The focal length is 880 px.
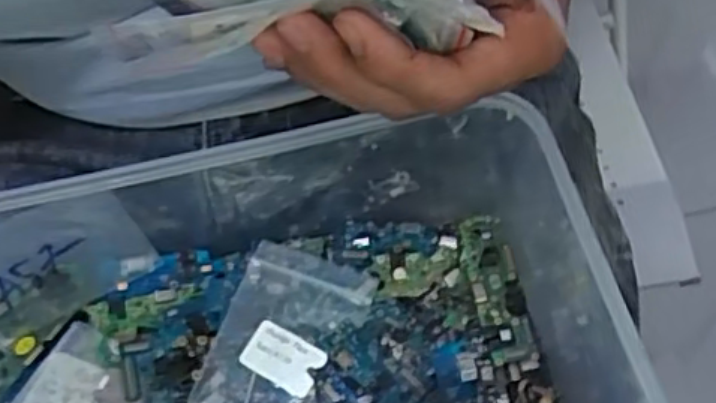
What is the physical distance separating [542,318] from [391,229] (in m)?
0.07

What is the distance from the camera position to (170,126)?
1.405 ft

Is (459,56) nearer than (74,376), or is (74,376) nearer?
(459,56)

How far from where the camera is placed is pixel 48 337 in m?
0.36

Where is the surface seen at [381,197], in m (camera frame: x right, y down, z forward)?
(0.010, -0.002, 0.386)

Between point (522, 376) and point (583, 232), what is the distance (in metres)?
0.07

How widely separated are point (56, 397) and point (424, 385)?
0.469ft

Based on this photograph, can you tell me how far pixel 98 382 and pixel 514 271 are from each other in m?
0.17

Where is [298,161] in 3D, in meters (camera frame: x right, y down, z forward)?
(-0.028, -0.019, 0.407)

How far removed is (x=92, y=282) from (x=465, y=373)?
0.512ft

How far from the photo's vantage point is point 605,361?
35.9 cm

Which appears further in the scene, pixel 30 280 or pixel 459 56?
pixel 30 280

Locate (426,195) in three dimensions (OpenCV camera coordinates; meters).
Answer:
(0.031, -0.003, 0.401)

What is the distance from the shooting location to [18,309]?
34.8 cm

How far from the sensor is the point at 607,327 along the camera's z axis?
0.37 metres

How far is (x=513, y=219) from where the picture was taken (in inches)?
15.21

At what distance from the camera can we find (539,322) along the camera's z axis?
36.7cm

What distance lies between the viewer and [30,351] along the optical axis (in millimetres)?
355

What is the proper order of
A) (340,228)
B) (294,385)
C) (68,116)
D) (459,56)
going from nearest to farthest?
1. (459,56)
2. (294,385)
3. (340,228)
4. (68,116)

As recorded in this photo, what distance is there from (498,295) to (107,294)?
0.16m

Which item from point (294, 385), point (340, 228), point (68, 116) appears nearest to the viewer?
point (294, 385)

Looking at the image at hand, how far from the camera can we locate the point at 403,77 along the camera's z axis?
0.925 feet

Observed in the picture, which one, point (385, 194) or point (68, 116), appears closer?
point (385, 194)
